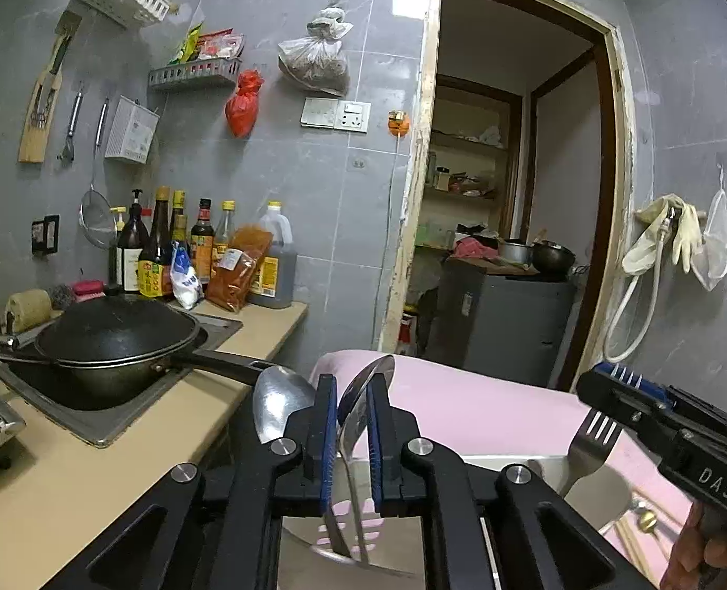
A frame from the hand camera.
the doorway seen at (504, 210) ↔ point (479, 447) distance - 76.4 inches
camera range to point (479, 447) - 13.0 inches
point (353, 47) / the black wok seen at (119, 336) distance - 34.2 inches
